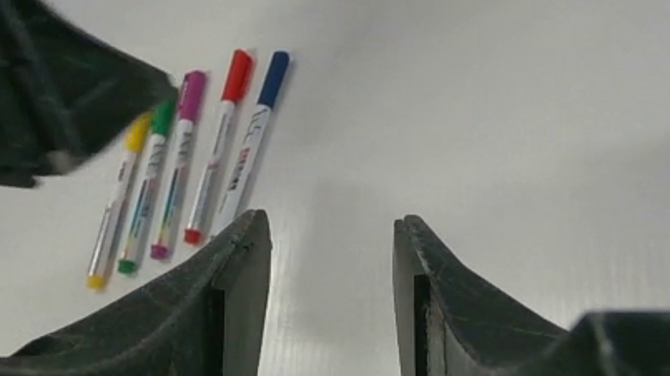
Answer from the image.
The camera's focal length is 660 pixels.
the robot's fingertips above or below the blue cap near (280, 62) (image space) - below
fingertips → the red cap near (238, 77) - 32.4 cm
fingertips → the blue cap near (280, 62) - 30.8 cm
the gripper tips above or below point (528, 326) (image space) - above
